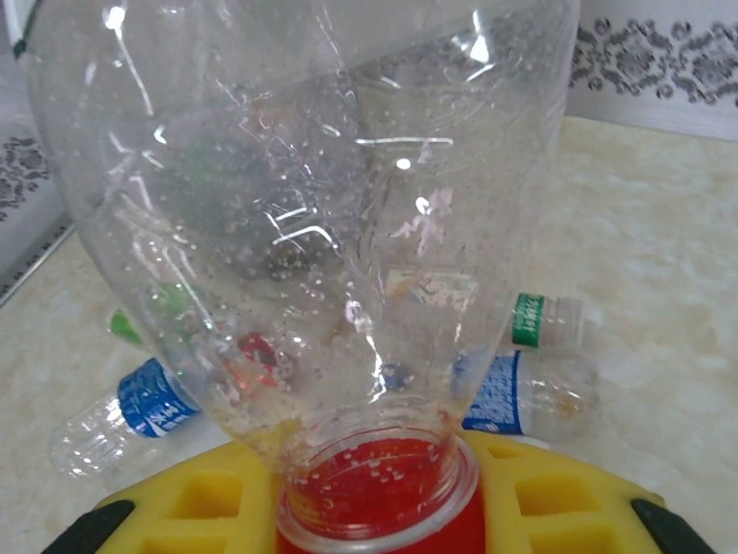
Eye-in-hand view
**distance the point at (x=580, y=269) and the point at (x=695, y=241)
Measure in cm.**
9.1 cm

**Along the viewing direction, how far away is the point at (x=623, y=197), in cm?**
40.8 cm

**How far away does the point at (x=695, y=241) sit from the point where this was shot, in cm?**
36.7 cm

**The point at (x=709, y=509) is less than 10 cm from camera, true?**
no

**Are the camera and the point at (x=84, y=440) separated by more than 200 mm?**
yes

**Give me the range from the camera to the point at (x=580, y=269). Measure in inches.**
15.2 in

